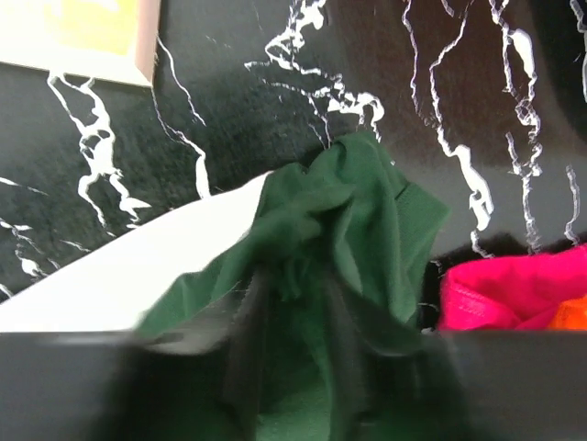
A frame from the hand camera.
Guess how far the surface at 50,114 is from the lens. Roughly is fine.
17 centimeters
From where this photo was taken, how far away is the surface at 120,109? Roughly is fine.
17 centimeters
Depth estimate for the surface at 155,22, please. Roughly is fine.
16 centimeters
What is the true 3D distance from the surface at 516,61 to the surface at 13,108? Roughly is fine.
27 centimeters
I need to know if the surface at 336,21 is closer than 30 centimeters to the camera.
yes
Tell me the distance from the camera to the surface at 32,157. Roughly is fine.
17 centimeters
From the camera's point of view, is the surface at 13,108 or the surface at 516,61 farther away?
the surface at 516,61
